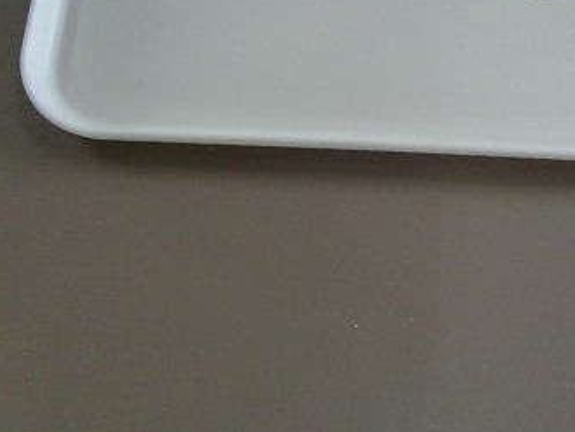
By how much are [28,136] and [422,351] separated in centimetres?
17.0

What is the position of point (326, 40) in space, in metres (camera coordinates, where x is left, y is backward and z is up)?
(-0.015, -0.314, 0.069)

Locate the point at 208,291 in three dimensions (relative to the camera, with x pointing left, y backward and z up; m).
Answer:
(0.028, -0.297, -0.027)

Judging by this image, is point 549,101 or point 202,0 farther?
point 202,0

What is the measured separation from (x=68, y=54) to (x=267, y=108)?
3.29 inches

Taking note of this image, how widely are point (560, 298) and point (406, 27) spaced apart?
11.9cm

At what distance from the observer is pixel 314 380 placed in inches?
11.28

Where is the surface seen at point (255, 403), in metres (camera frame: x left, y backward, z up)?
(0.011, -0.287, -0.064)

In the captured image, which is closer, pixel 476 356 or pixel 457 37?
pixel 476 356

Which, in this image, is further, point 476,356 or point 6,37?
point 6,37

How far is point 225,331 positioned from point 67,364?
0.187ft

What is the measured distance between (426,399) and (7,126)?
0.619ft

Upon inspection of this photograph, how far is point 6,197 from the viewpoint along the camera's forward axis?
0.312m

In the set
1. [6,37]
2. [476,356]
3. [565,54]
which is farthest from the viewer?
[6,37]

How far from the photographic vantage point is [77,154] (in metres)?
0.314

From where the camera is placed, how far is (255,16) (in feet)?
1.049

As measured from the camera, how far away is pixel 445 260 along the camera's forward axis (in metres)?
0.292

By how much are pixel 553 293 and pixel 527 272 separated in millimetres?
11

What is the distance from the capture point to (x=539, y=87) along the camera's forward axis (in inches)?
11.88

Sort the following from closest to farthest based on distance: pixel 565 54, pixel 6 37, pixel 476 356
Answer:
1. pixel 476 356
2. pixel 565 54
3. pixel 6 37

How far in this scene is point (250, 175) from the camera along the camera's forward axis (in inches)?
12.04

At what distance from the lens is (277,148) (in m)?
0.307

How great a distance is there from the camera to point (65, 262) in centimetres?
30.4
